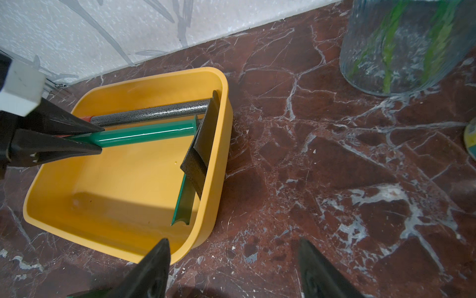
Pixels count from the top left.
(1) Is a small rightward camera yaw a good way to centre the shallow yellow plastic storage box at (103,200)?
[A] yes
[B] no
Solution: B
(2) If the robot shifts sideways to the camera's left, does it go toward or away from the shallow yellow plastic storage box at (103,200)?
[A] toward
[B] away from
Solution: A
